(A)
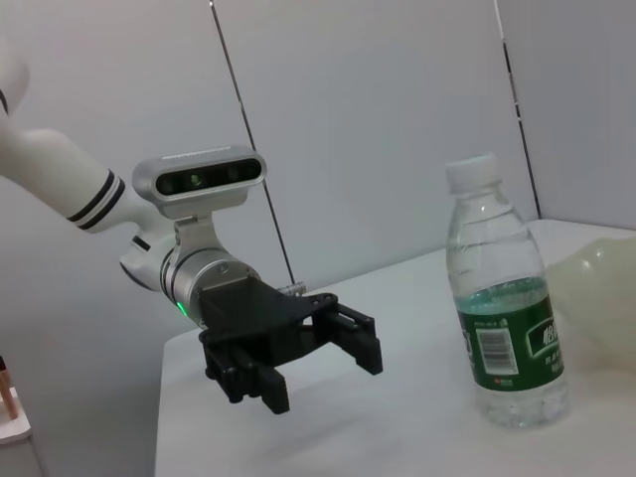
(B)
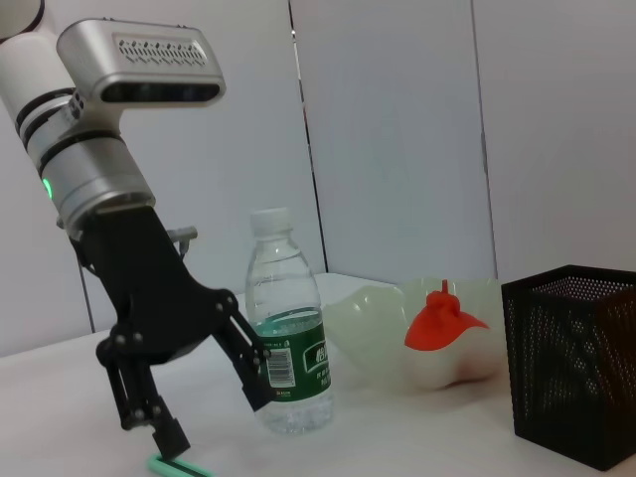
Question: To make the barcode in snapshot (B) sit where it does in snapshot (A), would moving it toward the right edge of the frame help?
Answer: Yes

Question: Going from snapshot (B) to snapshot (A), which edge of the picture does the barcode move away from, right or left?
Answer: Left

